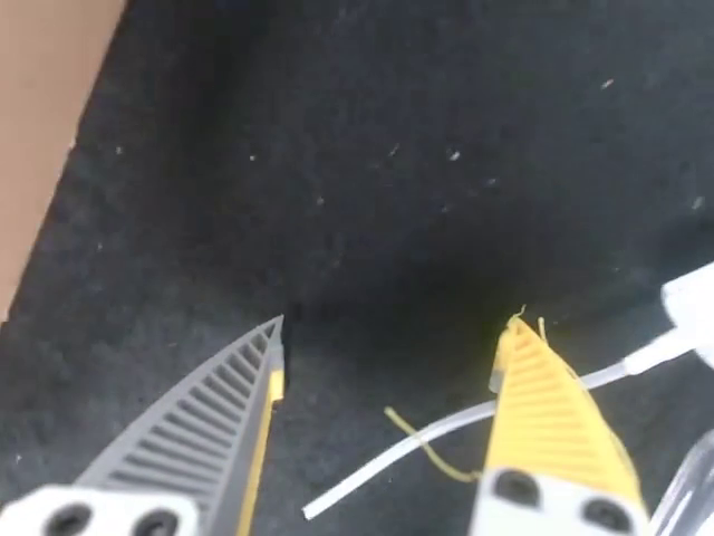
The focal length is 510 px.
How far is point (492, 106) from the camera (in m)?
0.114
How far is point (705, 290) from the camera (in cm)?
12.0
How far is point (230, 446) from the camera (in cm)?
8.9
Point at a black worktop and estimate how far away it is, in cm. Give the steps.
Position in the image: (446, 134)
Edges: (28, 267), (700, 267)
Apparent span = 700 − 28 = 672 px
Actual span ≈ 16.6 cm
Distance from the camera = focal length × actual span / apparent span = 510 × 16.6 / 672 = 12.6 cm
